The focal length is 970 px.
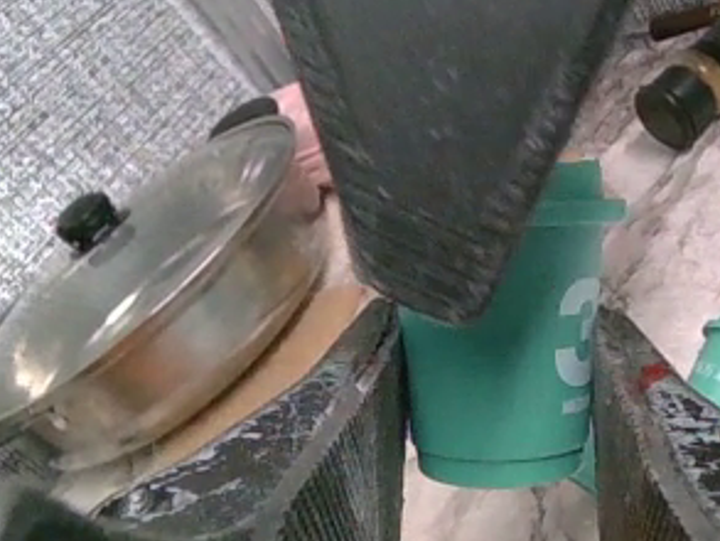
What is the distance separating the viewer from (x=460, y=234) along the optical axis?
0.09m

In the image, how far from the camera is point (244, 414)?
0.56 m

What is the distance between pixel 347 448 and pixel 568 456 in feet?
0.17

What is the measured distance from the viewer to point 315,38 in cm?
9.4

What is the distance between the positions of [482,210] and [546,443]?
52 mm

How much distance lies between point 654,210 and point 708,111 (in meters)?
0.07

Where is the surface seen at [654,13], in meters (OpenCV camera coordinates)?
(0.214, -0.187, 0.669)

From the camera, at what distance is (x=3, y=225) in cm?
74.0

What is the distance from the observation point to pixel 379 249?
0.10 metres

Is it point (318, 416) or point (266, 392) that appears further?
point (266, 392)

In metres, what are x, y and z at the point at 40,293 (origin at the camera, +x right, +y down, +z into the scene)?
(-0.213, 0.015, 0.695)

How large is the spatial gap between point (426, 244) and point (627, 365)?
0.107 ft

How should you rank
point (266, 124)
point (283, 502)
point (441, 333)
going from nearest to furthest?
1. point (283, 502)
2. point (441, 333)
3. point (266, 124)

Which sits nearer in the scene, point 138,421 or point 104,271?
point 138,421

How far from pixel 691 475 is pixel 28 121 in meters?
0.75

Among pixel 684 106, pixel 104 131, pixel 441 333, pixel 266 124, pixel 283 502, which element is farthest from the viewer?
pixel 104 131

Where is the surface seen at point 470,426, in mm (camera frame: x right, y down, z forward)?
(15, 21, 131)

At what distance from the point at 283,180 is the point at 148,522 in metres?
0.51

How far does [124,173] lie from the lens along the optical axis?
811 millimetres

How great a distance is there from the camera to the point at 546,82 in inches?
3.51

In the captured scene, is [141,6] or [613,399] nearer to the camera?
[613,399]

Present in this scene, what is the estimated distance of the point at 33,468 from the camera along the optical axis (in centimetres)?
66.1

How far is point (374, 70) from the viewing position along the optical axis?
0.09 meters
